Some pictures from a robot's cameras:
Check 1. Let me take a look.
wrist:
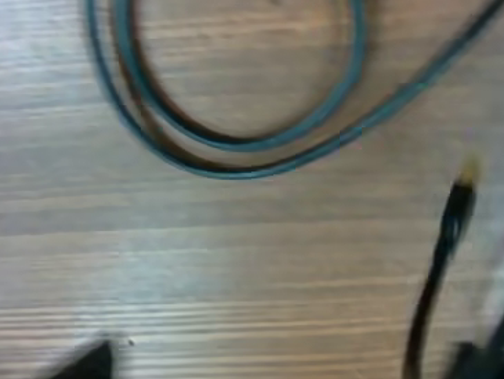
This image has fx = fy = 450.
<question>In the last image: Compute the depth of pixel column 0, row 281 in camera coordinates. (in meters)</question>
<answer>0.257</answer>
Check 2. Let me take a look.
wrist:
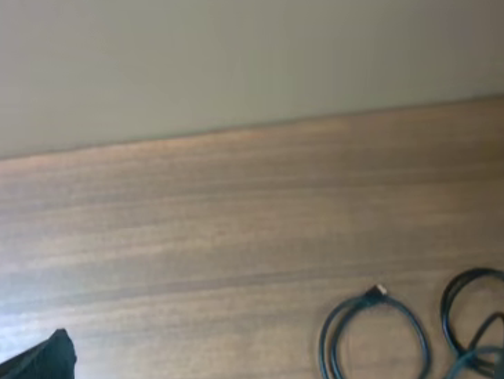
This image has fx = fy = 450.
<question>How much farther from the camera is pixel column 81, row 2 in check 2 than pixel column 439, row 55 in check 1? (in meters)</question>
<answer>0.306</answer>
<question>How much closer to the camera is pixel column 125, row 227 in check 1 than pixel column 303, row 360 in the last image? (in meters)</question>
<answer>0.220</answer>
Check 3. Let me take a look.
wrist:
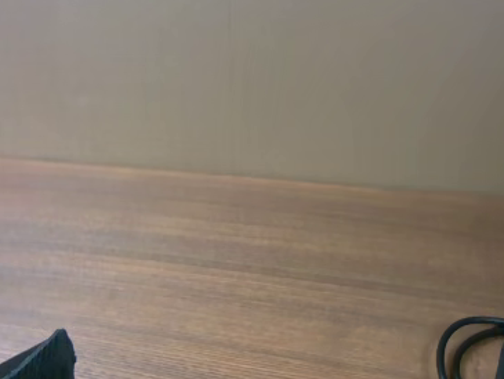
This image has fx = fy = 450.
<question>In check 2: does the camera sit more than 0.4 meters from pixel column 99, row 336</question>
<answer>Yes</answer>
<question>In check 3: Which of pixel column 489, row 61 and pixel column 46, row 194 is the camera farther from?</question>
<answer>pixel column 46, row 194</answer>
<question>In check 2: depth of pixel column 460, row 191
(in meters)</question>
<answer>0.547</answer>
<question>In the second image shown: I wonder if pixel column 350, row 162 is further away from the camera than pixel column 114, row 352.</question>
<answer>Yes</answer>
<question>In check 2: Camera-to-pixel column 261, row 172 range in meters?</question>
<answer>0.596</answer>
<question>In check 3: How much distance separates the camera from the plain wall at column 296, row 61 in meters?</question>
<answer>0.588</answer>
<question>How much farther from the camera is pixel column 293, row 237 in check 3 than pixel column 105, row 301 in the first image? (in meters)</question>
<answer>0.248</answer>
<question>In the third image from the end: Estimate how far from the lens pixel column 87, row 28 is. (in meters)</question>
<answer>0.194</answer>
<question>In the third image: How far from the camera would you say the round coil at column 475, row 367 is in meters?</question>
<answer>0.318</answer>
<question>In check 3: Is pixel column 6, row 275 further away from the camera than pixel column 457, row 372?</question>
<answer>Yes</answer>
